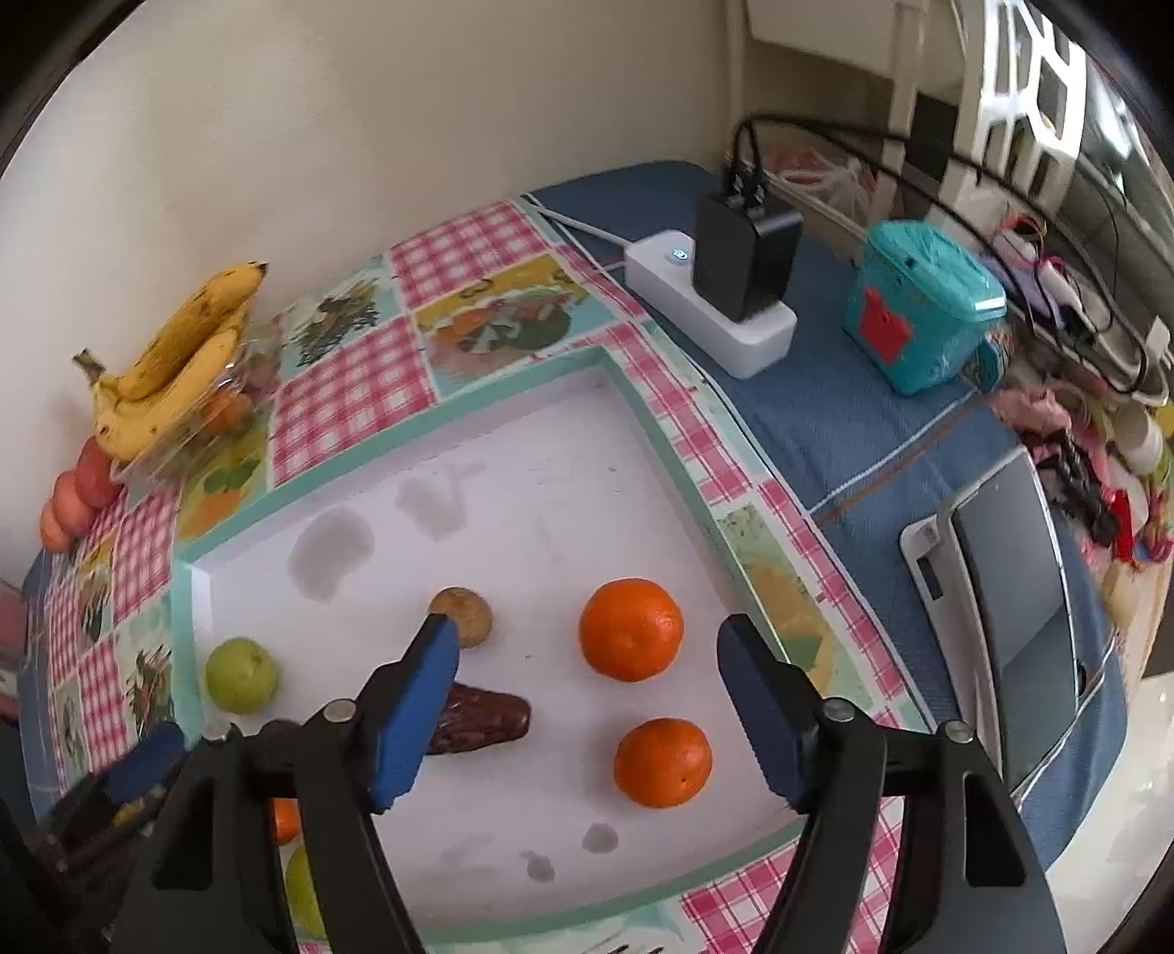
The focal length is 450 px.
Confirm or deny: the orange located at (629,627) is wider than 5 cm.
no
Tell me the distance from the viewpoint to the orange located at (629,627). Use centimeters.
15.1 cm
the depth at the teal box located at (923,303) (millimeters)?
166 mm
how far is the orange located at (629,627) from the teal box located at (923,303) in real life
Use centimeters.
21.6 cm
